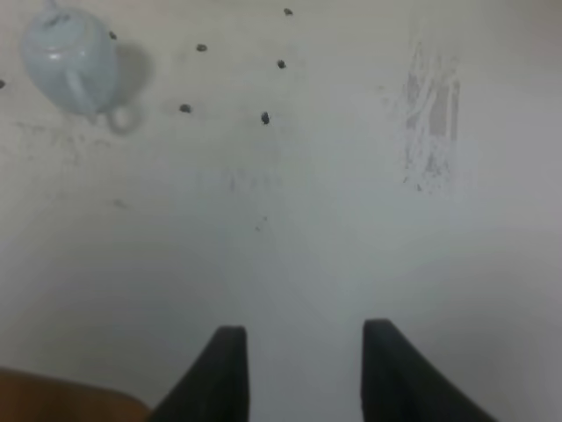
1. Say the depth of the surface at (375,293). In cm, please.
37.1 cm.
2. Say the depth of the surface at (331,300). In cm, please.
36.8 cm.
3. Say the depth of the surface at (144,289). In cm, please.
37.0 cm.
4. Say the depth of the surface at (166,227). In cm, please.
39.3 cm.
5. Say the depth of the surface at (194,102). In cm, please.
44.8 cm.
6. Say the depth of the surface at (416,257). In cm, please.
38.5 cm.
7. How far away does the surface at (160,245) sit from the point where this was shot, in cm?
38.6 cm.
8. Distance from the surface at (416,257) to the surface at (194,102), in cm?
21.9 cm.
